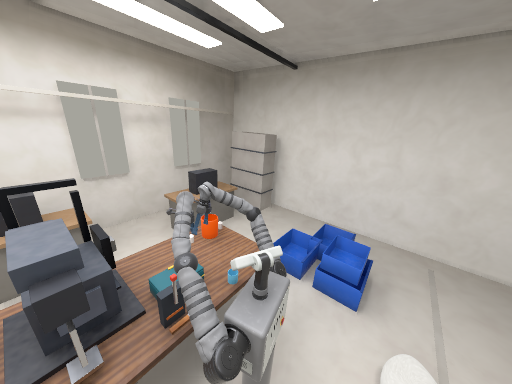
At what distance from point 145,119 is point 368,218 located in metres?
4.72

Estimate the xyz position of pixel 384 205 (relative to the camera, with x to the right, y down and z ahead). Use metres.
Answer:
(2.379, 0.250, 3.526)

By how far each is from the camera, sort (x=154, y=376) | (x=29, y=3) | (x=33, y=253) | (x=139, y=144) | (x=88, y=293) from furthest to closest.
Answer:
(x=139, y=144), (x=29, y=3), (x=154, y=376), (x=88, y=293), (x=33, y=253)

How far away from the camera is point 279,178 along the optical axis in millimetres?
4836

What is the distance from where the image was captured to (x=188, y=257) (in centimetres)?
79.1

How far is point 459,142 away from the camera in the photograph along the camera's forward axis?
2.76 metres

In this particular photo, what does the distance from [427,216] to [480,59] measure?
7.361ft

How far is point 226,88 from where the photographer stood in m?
4.90

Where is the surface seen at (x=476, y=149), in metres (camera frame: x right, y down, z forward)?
(3.094, -0.596, 2.673)

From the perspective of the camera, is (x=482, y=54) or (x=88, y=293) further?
(x=482, y=54)

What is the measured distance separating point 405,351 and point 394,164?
265.8cm

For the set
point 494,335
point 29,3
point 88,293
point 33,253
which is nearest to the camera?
point 33,253

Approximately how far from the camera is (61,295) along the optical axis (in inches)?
29.44

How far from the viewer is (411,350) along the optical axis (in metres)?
1.87

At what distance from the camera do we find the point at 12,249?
814mm

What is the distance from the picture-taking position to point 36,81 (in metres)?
2.52

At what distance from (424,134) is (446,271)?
85.72 inches

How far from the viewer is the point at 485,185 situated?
269.6 centimetres

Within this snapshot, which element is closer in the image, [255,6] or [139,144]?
[255,6]

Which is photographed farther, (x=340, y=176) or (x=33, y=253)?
(x=340, y=176)

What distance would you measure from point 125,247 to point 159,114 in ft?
8.40

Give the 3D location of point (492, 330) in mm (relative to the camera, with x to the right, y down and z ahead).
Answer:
(2626, 1538, 2115)

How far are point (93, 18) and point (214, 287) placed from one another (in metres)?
3.90
